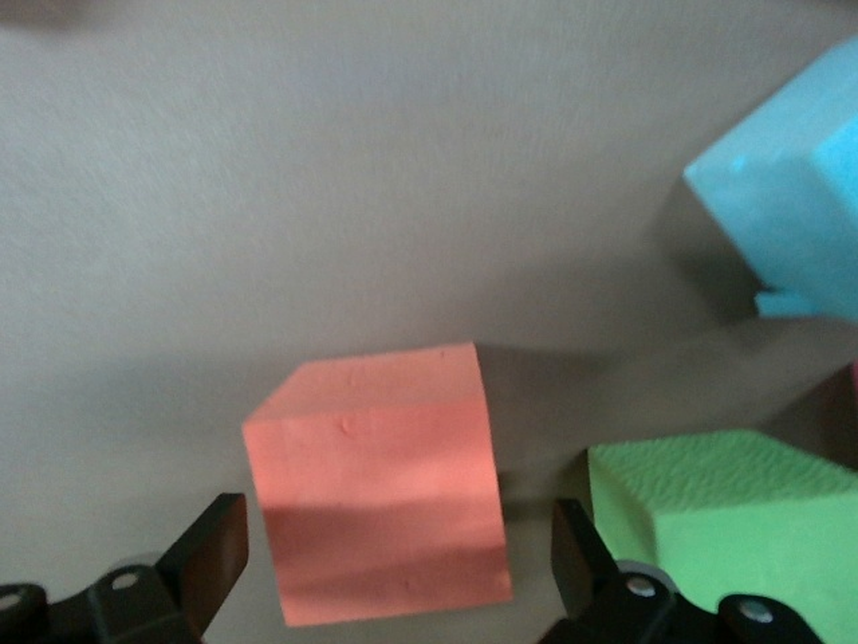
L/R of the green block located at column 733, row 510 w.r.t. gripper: right
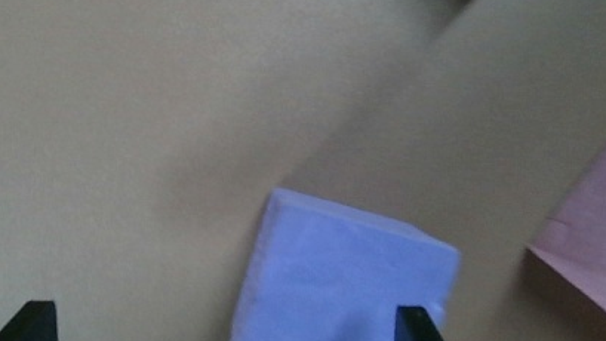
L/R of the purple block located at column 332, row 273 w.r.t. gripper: right
